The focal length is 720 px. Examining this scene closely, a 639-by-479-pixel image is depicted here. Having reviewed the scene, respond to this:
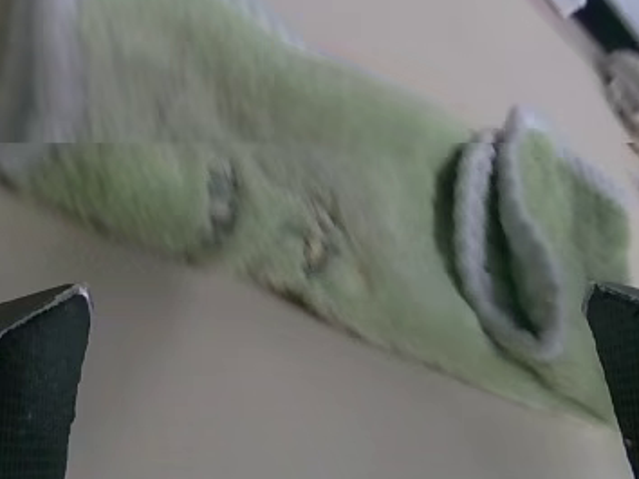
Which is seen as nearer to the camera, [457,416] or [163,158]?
[163,158]

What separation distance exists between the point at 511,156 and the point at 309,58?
9.2 centimetres

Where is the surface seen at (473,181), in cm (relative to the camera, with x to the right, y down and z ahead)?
(5.4, -2.0, 25.6)

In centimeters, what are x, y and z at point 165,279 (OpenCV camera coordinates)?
(-3.2, 0.8, 14.5)

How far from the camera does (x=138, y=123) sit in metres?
0.155

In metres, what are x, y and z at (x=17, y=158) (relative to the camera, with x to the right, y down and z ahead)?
(-0.056, -0.015, 0.129)

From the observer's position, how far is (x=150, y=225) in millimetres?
147

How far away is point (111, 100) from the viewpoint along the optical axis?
0.151m

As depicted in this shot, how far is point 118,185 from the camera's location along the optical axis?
144mm

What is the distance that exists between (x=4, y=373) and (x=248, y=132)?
124mm

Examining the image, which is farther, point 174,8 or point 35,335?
point 174,8

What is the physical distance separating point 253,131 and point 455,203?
9.3 cm

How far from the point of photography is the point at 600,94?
0.752 m

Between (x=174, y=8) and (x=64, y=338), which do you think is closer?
(x=64, y=338)

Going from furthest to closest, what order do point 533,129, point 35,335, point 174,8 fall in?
point 533,129
point 174,8
point 35,335

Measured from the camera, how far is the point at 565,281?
0.264m

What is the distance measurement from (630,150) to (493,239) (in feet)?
1.858

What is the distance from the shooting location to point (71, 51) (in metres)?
0.148

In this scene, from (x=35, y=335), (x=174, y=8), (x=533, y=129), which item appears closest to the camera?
(x=35, y=335)

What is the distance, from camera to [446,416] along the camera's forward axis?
0.714 ft

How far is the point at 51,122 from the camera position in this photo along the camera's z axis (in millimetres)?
138

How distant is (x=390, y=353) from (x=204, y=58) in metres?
0.097
